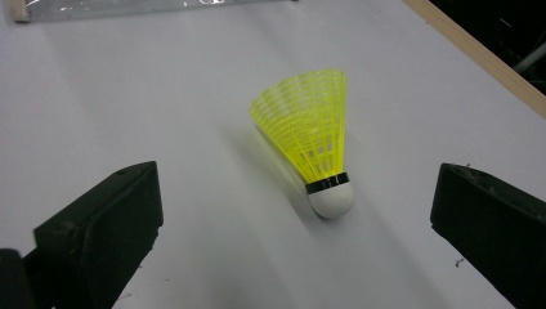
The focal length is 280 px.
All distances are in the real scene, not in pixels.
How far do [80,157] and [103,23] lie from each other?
126 millimetres

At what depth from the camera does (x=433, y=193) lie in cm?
19.9

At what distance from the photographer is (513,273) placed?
0.065 m

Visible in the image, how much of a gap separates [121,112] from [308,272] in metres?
0.154

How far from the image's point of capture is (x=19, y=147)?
0.158 m

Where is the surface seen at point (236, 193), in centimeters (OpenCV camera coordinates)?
(-2.2, 2.4, 17.0)

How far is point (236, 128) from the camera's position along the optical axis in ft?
0.643

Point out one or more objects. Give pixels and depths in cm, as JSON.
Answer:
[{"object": "yellow shuttlecock", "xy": [308, 146], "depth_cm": 15.8}]

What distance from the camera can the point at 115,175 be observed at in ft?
0.249

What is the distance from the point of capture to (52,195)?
148 millimetres

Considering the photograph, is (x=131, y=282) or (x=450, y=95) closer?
(x=131, y=282)

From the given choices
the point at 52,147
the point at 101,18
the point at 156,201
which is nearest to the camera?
the point at 156,201

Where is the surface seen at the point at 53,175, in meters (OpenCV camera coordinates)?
(-0.121, 0.012, 0.154)

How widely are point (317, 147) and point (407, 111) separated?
5.00 inches

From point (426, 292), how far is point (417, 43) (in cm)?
25.4

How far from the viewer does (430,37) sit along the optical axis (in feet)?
1.021

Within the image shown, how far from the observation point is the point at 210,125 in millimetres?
193

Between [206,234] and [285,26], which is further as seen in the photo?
[285,26]
